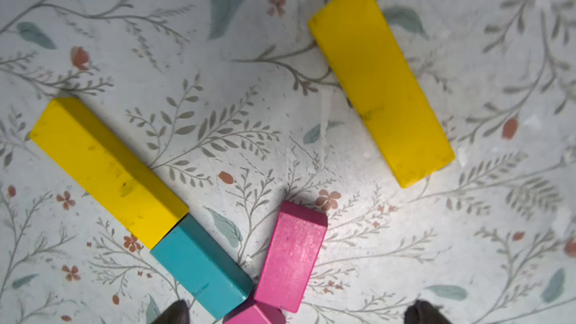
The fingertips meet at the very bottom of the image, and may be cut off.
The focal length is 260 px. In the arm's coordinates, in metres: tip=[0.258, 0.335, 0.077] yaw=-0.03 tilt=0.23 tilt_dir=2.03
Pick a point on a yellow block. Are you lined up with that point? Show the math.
Yellow block: pixel (351, 29)
Where the gripper would land: (317, 235)
Offset right in the picture: about 0.013 m
Offset up in the picture: about 0.097 m
Picture right, in the arm's axes = (cos(yaw), sin(yaw)) = (cos(-0.03), sin(-0.03)) = (1.000, -0.030)
Picture up, in the arm's axes = (-sin(yaw), cos(yaw)) = (0.030, 1.000)
Move = offset right * picture right + offset up * picture up = 0.013 * (1.000, -0.030) + 0.097 * (0.030, 1.000) = (0.016, 0.097) m
Target = tip + move = (0.258, 0.335) + (0.016, 0.097) = (0.274, 0.432) m
Distance to move = sqrt(0.016^2 + 0.097^2) = 0.098 m
Lined up (within 0.02 m)? 0.098 >= 0.02, so no
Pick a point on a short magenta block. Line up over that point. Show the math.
Short magenta block: pixel (298, 235)
Where the gripper would land: (317, 235)
Offset right in the picture: about -0.011 m
Offset up in the picture: about 0.000 m
Picture right, in the arm's axes = (cos(yaw), sin(yaw)) = (cos(-0.03), sin(-0.03)) = (1.000, -0.030)
Picture up, in the arm's axes = (-sin(yaw), cos(yaw)) = (0.030, 1.000)
Move = offset right * picture right + offset up * picture up = -0.011 * (1.000, -0.030) + 0.000 * (0.030, 1.000) = (-0.011, 0.000) m
Target = tip + move = (0.258, 0.335) + (-0.011, 0.000) = (0.247, 0.335) m
Distance to move = sqrt((-0.011)^2 + 0.000^2) = 0.011 m
Lined up before the move (within 0.02 m)? 0.011 < 0.02, so yes
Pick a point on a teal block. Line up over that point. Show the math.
Teal block: pixel (189, 253)
Where the gripper would land: (317, 235)
Offset right in the picture: about -0.077 m
Offset up in the picture: about -0.015 m
Picture right, in the arm's axes = (cos(yaw), sin(yaw)) = (cos(-0.03), sin(-0.03)) = (1.000, -0.030)
Picture up, in the arm's axes = (-sin(yaw), cos(yaw)) = (0.030, 1.000)
Move = offset right * picture right + offset up * picture up = -0.077 * (1.000, -0.030) + (-0.015) * (0.030, 1.000) = (-0.077, -0.013) m
Target = tip + move = (0.258, 0.335) + (-0.077, -0.013) = (0.181, 0.322) m
Distance to move = sqrt((-0.077)^2 + (-0.013)^2) = 0.078 m
Lined up before the move (within 0.02 m)? 0.078 >= 0.02, so no
